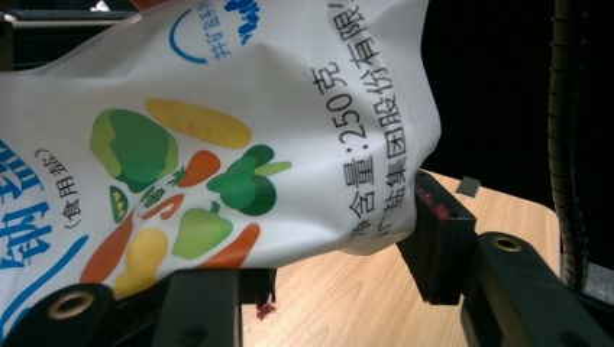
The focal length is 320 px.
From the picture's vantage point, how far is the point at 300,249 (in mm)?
66

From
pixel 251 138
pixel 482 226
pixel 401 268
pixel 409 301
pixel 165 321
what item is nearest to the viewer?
pixel 165 321

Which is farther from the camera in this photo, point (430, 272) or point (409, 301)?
point (409, 301)

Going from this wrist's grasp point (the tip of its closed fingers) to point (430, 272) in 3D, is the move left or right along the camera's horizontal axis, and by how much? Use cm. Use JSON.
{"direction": "right", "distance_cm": 2.0}

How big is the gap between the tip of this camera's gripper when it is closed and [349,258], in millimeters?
176

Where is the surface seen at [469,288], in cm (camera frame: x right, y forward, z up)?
(3.8, 7.4, -2.7)

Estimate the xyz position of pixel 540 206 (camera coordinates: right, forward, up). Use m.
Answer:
(0.259, 0.346, -0.036)

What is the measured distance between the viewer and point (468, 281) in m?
0.074

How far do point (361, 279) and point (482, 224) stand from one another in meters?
0.154

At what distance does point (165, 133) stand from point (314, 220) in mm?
41

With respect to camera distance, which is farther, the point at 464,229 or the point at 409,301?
the point at 409,301

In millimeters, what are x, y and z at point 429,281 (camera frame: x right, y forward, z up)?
(30, 77, -26)

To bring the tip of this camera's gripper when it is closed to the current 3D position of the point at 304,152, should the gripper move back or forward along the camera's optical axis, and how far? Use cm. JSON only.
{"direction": "back", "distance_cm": 4.5}

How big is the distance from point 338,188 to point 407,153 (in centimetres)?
1.8

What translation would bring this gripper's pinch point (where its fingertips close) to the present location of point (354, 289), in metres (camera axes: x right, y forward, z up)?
(0.027, 0.131, -0.083)

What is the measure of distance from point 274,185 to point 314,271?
209 millimetres

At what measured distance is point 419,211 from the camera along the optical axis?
81mm

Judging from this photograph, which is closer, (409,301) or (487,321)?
(487,321)

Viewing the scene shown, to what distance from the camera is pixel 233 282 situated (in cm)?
5.9

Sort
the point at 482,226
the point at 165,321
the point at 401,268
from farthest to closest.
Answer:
the point at 482,226
the point at 401,268
the point at 165,321

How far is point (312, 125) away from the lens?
0.225ft

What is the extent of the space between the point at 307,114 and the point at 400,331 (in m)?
0.199

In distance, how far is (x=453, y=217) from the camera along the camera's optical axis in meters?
0.073

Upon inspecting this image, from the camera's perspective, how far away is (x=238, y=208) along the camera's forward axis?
0.067m

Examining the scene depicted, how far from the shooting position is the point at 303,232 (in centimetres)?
6.7

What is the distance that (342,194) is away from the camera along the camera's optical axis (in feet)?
0.218

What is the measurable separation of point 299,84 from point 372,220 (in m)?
0.034
